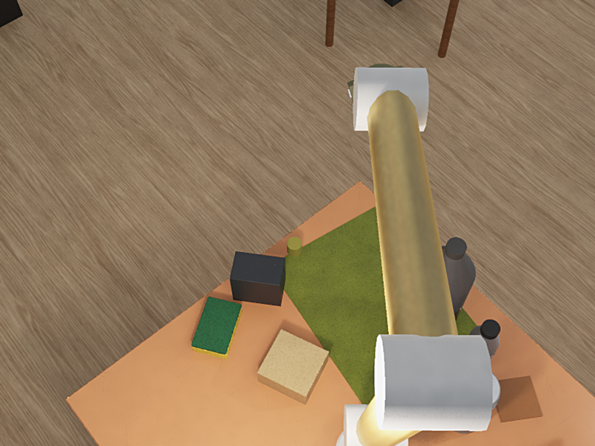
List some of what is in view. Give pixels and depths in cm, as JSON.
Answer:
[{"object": "cylinder", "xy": [294, 246], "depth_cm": 143.3}, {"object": "sponge", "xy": [216, 328], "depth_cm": 135.0}]

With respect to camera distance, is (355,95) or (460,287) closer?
(355,95)

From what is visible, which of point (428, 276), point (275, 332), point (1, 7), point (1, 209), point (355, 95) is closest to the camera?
point (428, 276)

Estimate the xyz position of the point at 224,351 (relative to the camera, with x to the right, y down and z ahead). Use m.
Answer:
(-0.127, 0.227, 1.327)

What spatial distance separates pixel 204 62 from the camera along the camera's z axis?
2.519 meters

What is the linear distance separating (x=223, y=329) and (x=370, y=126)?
1.890 ft

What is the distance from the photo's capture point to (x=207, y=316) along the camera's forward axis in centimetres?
136.1

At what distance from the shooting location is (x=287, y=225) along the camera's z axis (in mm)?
2201

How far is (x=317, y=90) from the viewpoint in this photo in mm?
2460

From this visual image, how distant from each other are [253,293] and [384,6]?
1.609 metres

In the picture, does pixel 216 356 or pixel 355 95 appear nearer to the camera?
pixel 355 95

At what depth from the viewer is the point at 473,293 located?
1.416m

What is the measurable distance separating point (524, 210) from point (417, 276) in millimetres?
1624

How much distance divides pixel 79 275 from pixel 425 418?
5.446 ft

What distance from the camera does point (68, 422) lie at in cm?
190.8

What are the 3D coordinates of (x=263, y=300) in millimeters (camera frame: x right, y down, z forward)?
(-62, 143, 1388)

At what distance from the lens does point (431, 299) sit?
68.3 centimetres

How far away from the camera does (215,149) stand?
2.340 m
